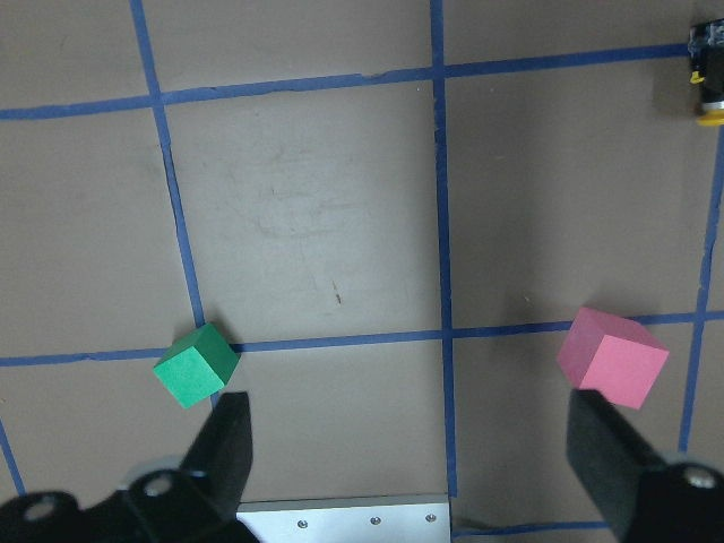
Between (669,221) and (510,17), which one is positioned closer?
(510,17)

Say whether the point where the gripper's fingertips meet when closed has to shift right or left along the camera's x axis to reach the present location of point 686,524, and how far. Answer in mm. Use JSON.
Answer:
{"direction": "right", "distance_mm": 39}

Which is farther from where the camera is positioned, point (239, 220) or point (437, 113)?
point (239, 220)

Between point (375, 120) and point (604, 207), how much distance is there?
216 mm

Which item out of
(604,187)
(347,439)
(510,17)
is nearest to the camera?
(510,17)

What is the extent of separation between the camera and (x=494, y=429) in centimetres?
54.5

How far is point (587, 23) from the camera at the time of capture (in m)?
0.420

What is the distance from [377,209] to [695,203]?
28.0 cm

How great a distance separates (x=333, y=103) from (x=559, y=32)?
0.625ft

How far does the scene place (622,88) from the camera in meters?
0.436

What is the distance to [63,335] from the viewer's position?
1.712 feet

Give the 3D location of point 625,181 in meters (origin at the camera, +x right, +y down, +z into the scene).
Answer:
(0.221, -0.077, 0.460)

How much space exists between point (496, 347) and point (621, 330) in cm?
11.3

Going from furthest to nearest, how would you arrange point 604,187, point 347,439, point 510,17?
point 347,439
point 604,187
point 510,17

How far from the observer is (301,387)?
1.755 ft

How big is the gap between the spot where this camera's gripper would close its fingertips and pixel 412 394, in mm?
386

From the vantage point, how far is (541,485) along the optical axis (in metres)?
0.567

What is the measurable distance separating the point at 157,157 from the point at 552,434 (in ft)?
1.535

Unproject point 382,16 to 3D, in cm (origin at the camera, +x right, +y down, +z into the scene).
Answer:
(0.9, -20.3, 42.2)

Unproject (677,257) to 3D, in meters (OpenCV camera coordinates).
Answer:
(0.279, -0.012, 0.481)

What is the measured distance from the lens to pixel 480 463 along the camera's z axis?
0.560m

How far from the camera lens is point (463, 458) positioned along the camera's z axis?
0.558 meters

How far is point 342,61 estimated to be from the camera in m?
0.434

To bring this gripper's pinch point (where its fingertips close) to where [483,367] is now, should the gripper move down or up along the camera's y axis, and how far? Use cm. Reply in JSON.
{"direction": "down", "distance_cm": 5.7}

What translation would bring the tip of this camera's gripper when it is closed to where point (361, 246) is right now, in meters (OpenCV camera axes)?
(-0.020, -0.061, 0.325)

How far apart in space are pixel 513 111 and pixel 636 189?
13.0 centimetres

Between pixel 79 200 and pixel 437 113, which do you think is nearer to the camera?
pixel 437 113
